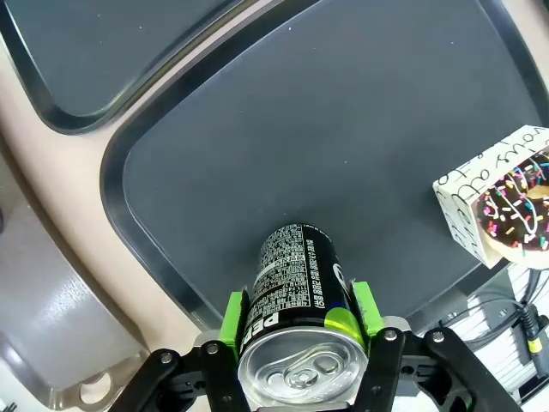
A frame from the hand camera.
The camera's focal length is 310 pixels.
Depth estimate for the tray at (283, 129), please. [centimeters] 20
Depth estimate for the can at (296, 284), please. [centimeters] 12
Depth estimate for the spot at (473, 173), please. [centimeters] 18
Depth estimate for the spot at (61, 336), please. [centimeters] 26
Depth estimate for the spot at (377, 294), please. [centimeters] 23
